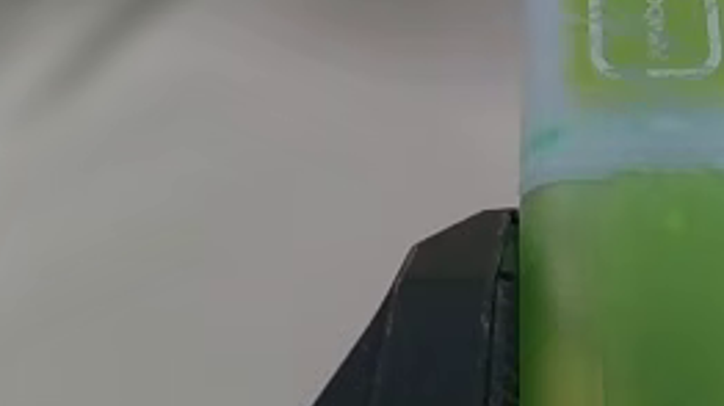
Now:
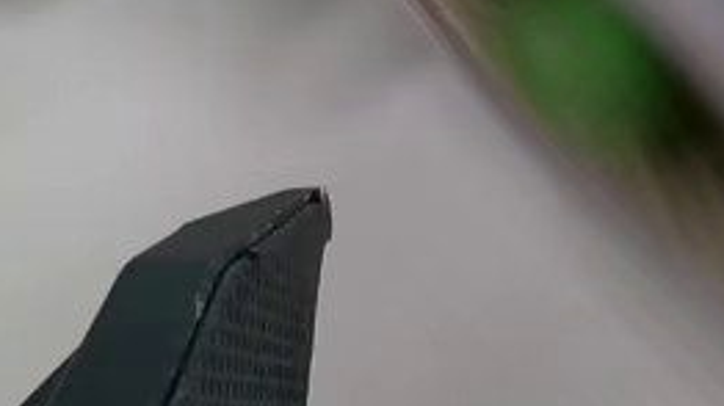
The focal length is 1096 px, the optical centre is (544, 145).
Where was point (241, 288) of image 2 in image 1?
on the gripper
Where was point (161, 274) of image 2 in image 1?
on the gripper
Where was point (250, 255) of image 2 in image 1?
on the gripper
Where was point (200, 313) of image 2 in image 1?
on the gripper
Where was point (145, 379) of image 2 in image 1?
on the gripper
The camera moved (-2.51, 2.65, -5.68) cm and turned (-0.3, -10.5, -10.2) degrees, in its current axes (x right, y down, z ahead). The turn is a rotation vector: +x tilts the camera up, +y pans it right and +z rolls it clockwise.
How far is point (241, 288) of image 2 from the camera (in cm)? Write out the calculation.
Match in image 1: it moves with the camera, so can't triangulate
Depth by eye ≈ 7.7 cm
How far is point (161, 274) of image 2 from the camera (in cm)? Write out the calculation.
Match in image 1: it moves with the camera, so can't triangulate
Depth by eye ≈ 7.4 cm
